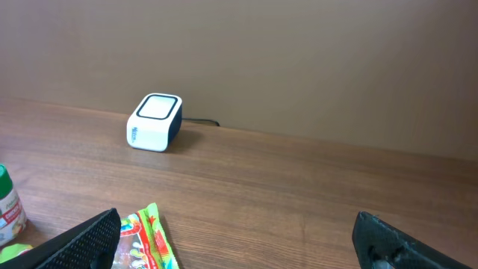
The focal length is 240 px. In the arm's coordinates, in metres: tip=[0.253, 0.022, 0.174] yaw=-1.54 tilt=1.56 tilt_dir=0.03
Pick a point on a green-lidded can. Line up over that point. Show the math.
Green-lidded can: at (17, 213)
Spot straight below the gripper: below the picture
Offset right in the picture ≈ -0.252 m
Offset up in the picture ≈ 0.149 m
Picture right, in the arm's axes = (cos(yaw), sin(yaw)) = (cos(-1.54), sin(-1.54)) = (0.031, -1.000)
Picture up, in the arm's axes = (-sin(yaw), cos(yaw)) = (1.000, 0.031)
Move = offset right × picture right + offset up × picture up = -0.252 × (0.031, -1.000) + 0.149 × (1.000, 0.031) = (0.141, 0.257) m
New position = tip + move = (0.253, 0.022) + (0.141, 0.257) = (0.394, 0.279) m
Distance to move = √(0.141² + 0.257²) = 0.293 m
Lined up before moving (within 0.02 m)? 0.293 ≥ 0.02, so no
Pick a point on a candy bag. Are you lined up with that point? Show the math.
Candy bag: at (143, 250)
Spot straight below the gripper: below the picture
Offset right in the picture ≈ -0.086 m
Offset up in the picture ≈ 0.109 m
Picture right, in the arm's axes = (cos(yaw), sin(yaw)) = (cos(-1.54), sin(-1.54)) = (0.031, -1.000)
Picture up, in the arm's axes = (-sin(yaw), cos(yaw)) = (1.000, 0.031)
Move = offset right × picture right + offset up × picture up = -0.086 × (0.031, -1.000) + 0.109 × (1.000, 0.031) = (0.106, 0.089) m
New position = tip + move = (0.253, 0.022) + (0.106, 0.089) = (0.359, 0.111) m
Distance to move = √(0.106² + 0.089²) = 0.138 m
Lined up (within 0.02 m)? 0.138 ≥ 0.02, so no
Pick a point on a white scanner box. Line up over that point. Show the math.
White scanner box: at (153, 125)
Spot straight below the gripper: below the picture
Offset right in the picture ≈ -0.158 m
Offset up in the picture ≈ 0.373 m
Picture right, in the arm's axes = (cos(yaw), sin(yaw)) = (cos(-1.54), sin(-1.54)) = (0.031, -1.000)
Picture up, in the arm's axes = (-sin(yaw), cos(yaw)) = (1.000, 0.031)
Move = offset right × picture right + offset up × picture up = -0.158 × (0.031, -1.000) + 0.373 × (1.000, 0.031) = (0.368, 0.170) m
New position = tip + move = (0.253, 0.022) + (0.368, 0.170) = (0.621, 0.192) m
Distance to move = √(0.368² + 0.170²) = 0.405 m
Lined up before moving (within 0.02 m)? 0.405 ≥ 0.02, so no
